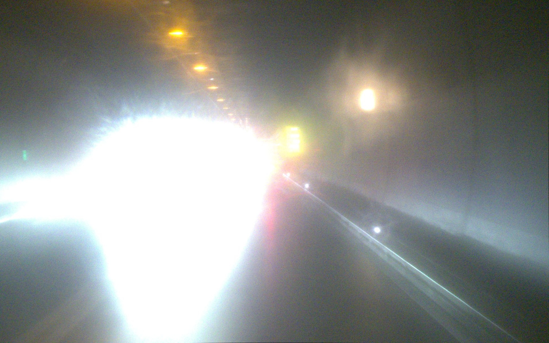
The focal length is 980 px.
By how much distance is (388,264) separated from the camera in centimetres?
1403

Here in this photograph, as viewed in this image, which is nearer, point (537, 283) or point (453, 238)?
point (537, 283)

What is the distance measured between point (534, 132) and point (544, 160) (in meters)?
0.77

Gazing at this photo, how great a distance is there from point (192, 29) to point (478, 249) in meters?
14.6

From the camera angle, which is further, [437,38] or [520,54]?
[437,38]

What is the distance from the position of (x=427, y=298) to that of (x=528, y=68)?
3.86 meters

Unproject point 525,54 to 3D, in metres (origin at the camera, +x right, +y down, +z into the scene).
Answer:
(3.35, -1.50, 12.99)

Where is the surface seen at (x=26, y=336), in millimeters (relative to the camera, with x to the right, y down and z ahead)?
(-2021, 1371, 8036)

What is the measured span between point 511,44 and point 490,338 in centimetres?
599

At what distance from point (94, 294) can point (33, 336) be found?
2656 mm

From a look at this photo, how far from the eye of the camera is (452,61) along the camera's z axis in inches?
680

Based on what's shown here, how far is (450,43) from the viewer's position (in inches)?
676

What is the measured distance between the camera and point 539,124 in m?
12.4

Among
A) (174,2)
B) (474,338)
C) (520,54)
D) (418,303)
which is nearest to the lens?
(474,338)

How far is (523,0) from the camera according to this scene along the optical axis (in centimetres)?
1245

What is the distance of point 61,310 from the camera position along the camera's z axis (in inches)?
372

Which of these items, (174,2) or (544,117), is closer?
(544,117)

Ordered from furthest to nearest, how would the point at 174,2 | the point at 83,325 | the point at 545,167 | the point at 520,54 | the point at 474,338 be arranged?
the point at 174,2 > the point at 520,54 > the point at 545,167 > the point at 83,325 > the point at 474,338

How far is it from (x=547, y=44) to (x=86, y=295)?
612cm

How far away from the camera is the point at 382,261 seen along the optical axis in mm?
13944

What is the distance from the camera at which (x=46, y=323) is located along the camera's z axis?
345 inches

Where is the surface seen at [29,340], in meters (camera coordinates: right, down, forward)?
(-1.99, 1.40, 8.03)

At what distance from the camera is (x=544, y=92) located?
40.1 feet
